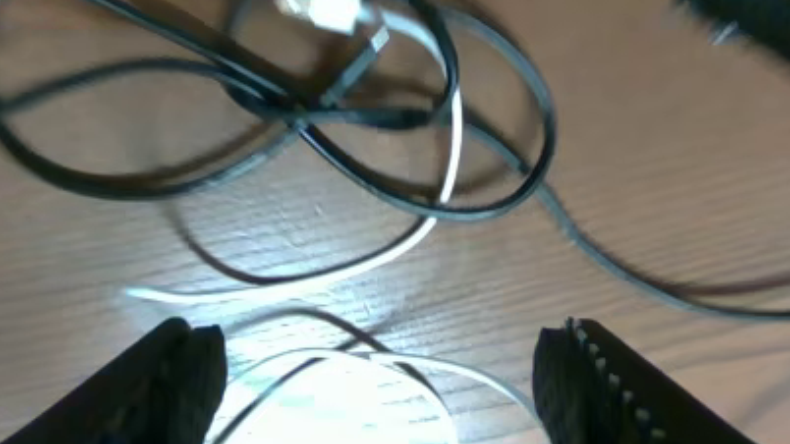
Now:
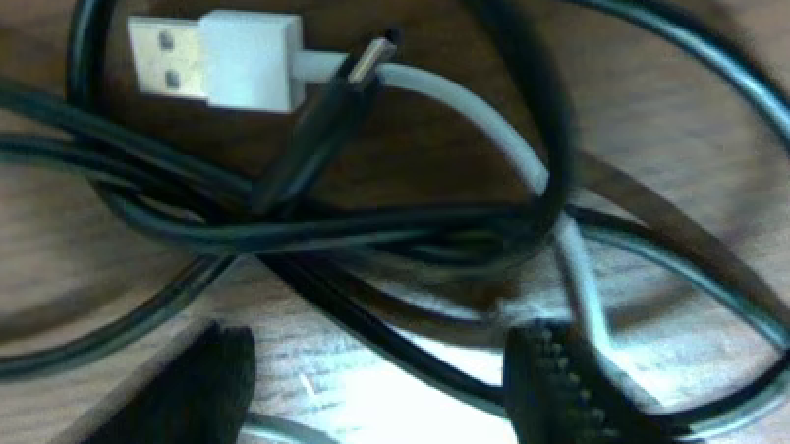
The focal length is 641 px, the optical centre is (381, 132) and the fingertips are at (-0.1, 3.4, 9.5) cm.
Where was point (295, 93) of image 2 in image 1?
[353, 25]
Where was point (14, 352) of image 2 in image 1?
[173, 183]
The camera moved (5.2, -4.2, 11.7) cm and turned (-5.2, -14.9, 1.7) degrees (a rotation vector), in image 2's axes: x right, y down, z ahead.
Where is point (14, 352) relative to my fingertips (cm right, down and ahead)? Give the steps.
In image 1: (173, 183)
Lens distortion: small
Without the rotation = (173, 183) rotated by (5.2, 14.9, -1.7) degrees = (348, 127)
Shift in x = 348 - 14 = 334 px
Pixels from centre = 348 - 381 = -33 px
Depth = (focal length × move right - pixels from centre × move ahead) / shift = (641 × 5.2 - (-33) × 11.7) / 334 = (3333.2 - (-386.1)) / 334 = 3719.3 / 334 = 11.1 cm
Right of the camera = (x - centre x) × depth / focal length = (14 - 381) × 11.1 / 641 = -6.4 cm
Down from the camera = (y - centre y) × depth / focal length = (352 - 132) × 11.1 / 641 = 3.8 cm
From the fingertips = (right, down, depth) - fingertips = (-6.4, 3.8, 11.1) - (-0.1, 3.4, 9.5) = (-6.3, 0.4, 1.6) cm
Between the fingers? no
